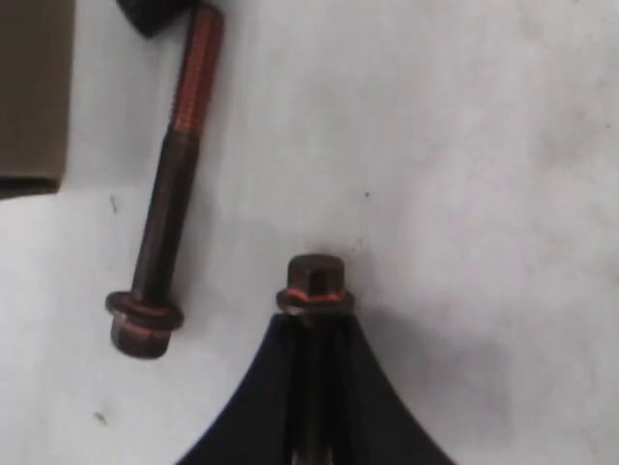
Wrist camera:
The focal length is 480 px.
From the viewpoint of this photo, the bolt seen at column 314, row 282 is 0.104 m away.
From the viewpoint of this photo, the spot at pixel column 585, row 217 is 0.108 m away.
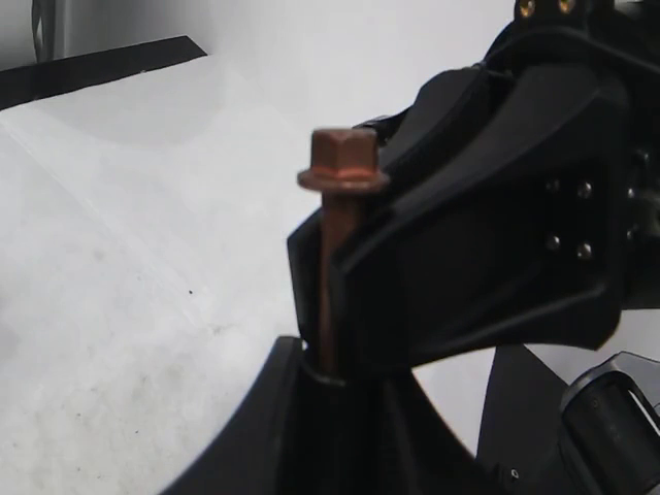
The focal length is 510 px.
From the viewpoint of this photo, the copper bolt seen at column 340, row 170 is 0.091 m away.
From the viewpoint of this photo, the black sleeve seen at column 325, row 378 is 0.096 m away.
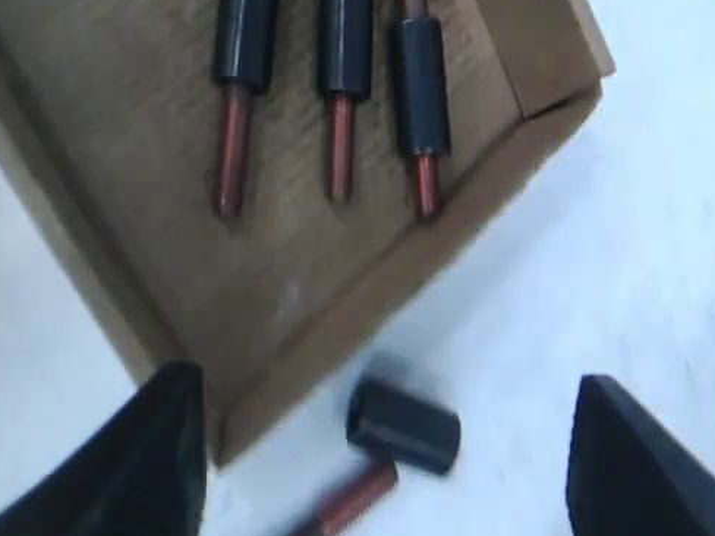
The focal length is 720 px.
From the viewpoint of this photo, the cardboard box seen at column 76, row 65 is 0.190 m away.
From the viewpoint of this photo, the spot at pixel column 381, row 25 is 0.211 m away.
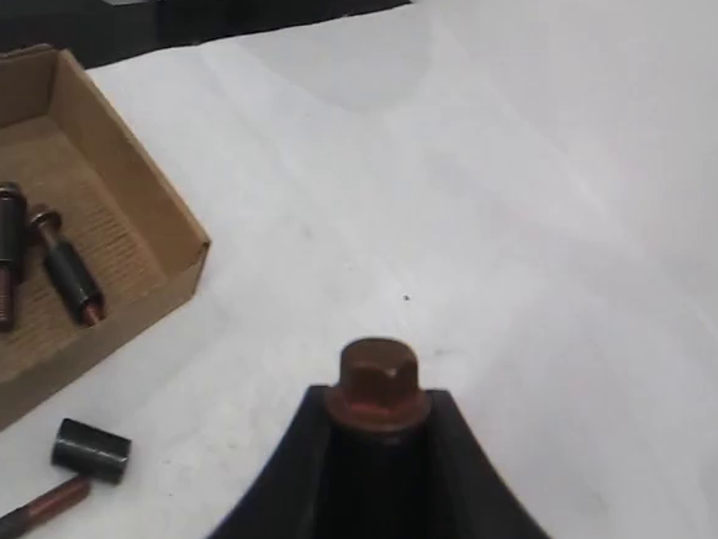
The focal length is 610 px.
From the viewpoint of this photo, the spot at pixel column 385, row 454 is 0.102 m away.
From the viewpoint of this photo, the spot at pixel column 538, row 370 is 0.414 m away.
